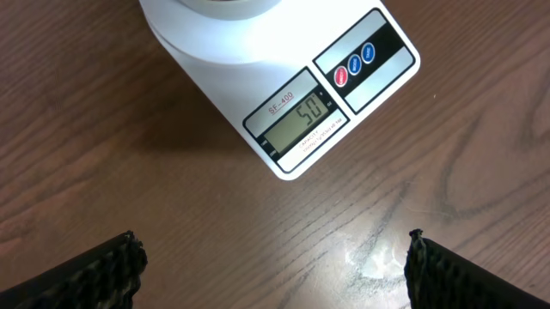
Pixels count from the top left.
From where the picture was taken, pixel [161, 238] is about 9 inches away.
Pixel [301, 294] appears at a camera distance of 9 inches.
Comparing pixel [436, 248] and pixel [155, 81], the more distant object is pixel [155, 81].
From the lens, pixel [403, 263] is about 9 inches away.
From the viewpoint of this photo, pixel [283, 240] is 9 inches away.
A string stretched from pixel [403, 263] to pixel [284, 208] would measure 4 inches.
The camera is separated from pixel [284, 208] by 9 inches.
